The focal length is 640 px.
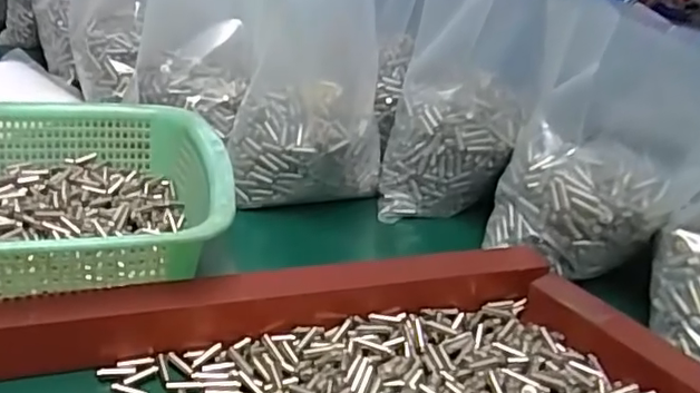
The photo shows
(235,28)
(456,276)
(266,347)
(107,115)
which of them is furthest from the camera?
(235,28)

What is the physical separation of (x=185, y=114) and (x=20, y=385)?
25.4cm

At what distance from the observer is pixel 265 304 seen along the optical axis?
1.280 ft

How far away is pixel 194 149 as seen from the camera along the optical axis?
49.6cm

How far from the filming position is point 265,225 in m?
0.550

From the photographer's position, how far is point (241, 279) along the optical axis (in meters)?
0.395

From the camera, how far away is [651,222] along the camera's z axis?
453 mm

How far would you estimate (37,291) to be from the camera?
35.6 cm

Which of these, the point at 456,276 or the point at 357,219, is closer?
the point at 456,276

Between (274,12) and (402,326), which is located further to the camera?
(274,12)

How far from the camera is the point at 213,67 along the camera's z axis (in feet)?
2.031

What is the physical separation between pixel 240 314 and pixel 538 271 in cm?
20.7

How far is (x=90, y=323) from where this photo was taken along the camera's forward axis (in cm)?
35.3

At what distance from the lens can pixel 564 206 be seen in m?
0.469

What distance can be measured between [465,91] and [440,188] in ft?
0.278

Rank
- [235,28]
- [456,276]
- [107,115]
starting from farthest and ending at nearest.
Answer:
[235,28] → [107,115] → [456,276]

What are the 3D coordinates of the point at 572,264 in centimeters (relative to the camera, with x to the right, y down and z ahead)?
(16.1, 4.9, 49.0)

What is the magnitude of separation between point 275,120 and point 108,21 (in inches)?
11.36

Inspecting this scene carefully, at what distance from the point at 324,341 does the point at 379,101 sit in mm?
287

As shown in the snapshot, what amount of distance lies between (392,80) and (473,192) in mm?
136

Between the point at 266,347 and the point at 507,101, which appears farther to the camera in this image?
the point at 507,101

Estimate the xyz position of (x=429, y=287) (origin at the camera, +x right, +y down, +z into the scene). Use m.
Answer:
(0.051, 0.059, 0.432)

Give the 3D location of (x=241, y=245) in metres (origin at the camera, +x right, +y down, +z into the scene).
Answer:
(-0.094, 0.042, 0.548)
